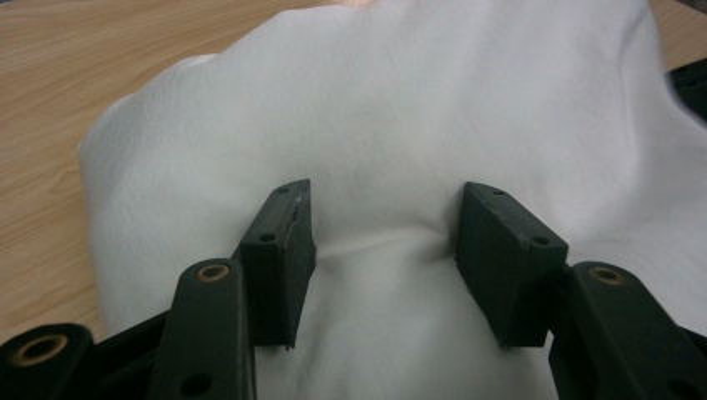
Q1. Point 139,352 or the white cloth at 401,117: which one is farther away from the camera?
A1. The white cloth at 401,117.

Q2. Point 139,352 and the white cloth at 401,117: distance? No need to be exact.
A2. Roughly 102 mm.

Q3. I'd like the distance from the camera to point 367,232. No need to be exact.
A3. 122 mm, roughly.

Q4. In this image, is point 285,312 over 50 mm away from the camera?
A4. yep

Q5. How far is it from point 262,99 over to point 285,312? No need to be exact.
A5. Straight line: 79 mm.

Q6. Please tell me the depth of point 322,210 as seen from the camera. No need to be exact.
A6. Approximately 120 mm.

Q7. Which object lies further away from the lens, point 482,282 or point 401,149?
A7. Point 401,149 is further away.

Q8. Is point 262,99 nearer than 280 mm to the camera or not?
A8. yep

